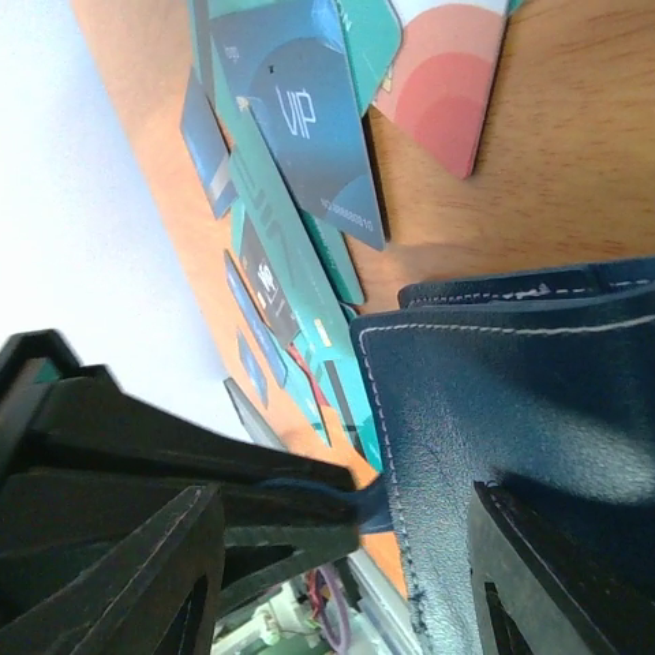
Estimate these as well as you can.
What would the camera-frame (x right, y down, z forward) coordinates of the blue VIP card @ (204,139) be, in cm, if you shifted the origin to the gripper's fingertips? Answer: -6.6, -11.9, 15.3
